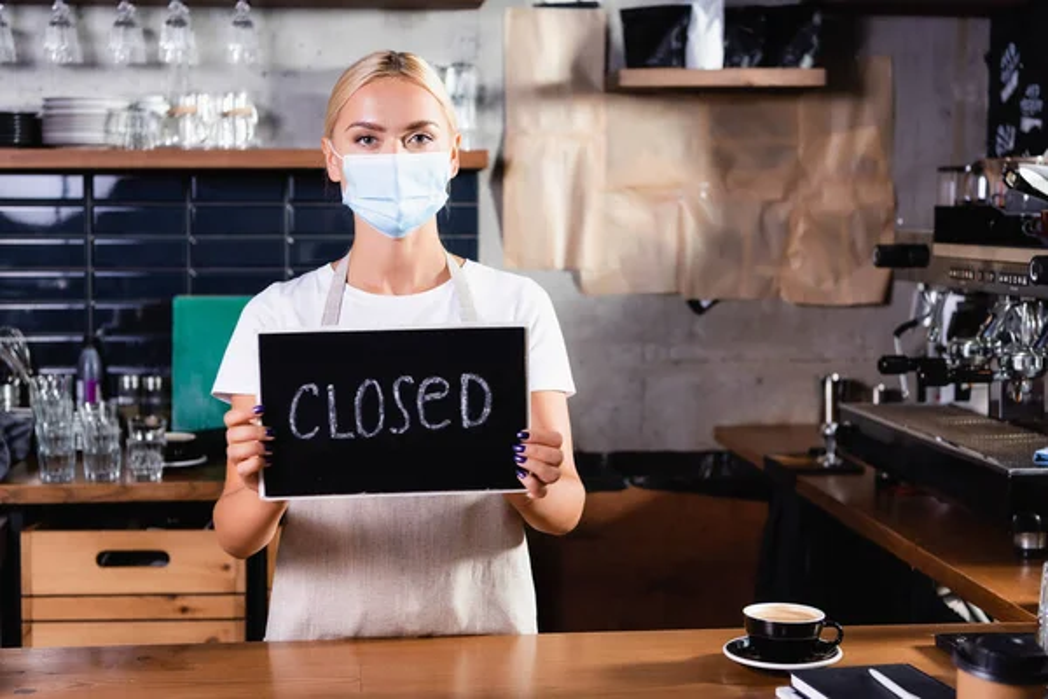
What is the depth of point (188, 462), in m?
3.71
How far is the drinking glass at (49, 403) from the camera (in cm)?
368.6
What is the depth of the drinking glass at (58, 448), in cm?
351.8
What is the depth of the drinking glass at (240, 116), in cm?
403.1
